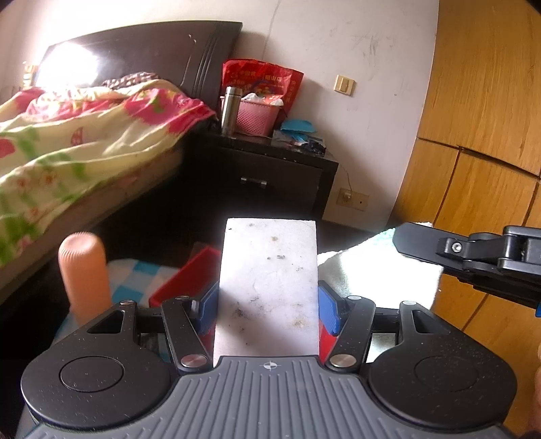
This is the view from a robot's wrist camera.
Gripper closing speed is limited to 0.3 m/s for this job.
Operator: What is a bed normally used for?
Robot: It is used for sleeping or resting.
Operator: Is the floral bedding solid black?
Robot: No, it's cream, pink and green.
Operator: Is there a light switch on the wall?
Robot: Yes, there is.
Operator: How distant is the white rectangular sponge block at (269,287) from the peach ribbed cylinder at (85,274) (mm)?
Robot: I get 217mm.
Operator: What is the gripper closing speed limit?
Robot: The gripper closing speed limit is 0.3 m/s.
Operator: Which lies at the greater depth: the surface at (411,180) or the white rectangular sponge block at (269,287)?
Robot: The surface at (411,180).
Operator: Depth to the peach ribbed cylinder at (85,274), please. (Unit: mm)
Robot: Its depth is about 214mm.
